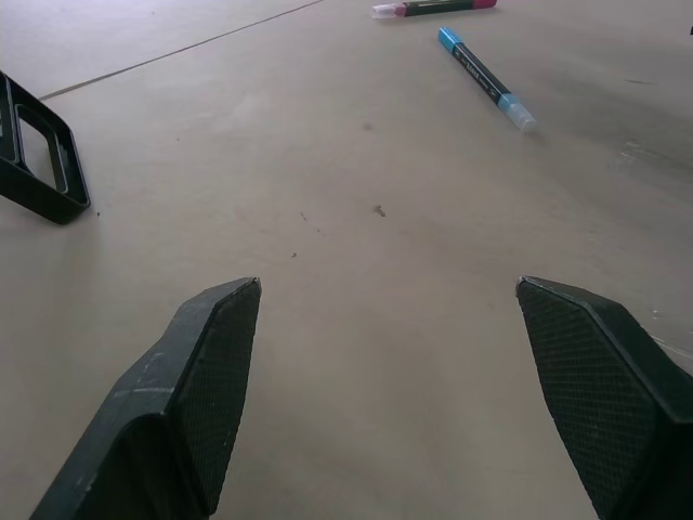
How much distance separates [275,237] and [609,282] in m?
0.147

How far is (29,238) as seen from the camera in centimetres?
18.2

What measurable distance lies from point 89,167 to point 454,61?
0.839ft

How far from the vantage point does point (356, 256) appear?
187mm

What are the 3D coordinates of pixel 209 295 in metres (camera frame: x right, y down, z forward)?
(-0.027, 0.007, 0.083)

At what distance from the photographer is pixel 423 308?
16.7 cm

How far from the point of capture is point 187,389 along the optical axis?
0.062m

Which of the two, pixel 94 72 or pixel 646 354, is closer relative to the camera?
pixel 646 354

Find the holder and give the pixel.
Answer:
(38, 158)

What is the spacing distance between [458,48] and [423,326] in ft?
0.797

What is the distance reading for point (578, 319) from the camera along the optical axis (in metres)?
0.076

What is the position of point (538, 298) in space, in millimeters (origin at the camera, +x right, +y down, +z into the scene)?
(42, 8, 93)

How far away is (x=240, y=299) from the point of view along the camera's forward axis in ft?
0.283

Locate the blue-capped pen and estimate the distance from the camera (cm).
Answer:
(483, 78), 28.6 cm

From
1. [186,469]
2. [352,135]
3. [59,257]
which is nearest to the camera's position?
[186,469]

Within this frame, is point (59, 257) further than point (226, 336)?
Yes

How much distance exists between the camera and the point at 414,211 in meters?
0.209

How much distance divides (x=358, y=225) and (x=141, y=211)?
0.332ft

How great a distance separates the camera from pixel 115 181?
0.210 metres
